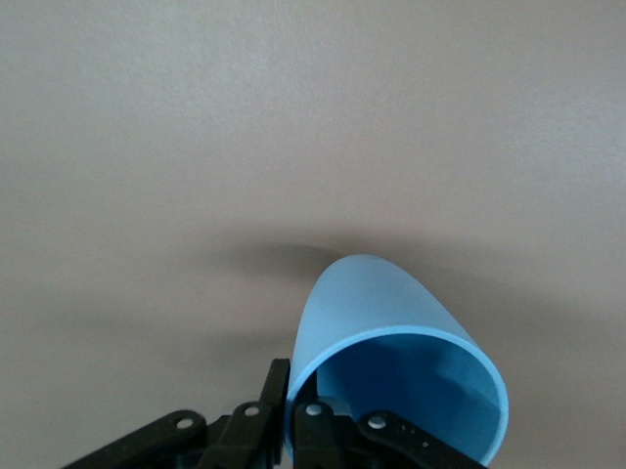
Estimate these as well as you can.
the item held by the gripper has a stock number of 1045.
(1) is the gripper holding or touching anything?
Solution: yes, it looks like it's gripping a light blue cup by its rim.
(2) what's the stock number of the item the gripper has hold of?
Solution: its stock number is 1045.
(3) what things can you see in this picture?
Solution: there's a light blue cup and black gripper fingers in front of a plain greyish surface.
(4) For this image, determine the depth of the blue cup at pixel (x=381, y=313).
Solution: The depth is 12.8cm.
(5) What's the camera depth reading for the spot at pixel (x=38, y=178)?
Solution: I'd say 22.1cm.
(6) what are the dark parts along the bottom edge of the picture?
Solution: black gripper fingers
